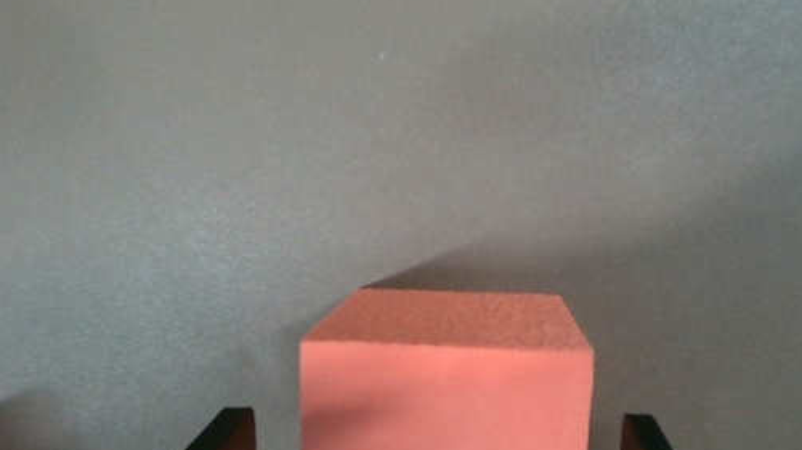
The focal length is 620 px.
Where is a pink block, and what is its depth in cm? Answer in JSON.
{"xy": [446, 401], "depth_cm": 12.6}
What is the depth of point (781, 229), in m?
0.182
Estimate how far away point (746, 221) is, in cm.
18.2
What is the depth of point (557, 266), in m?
0.184
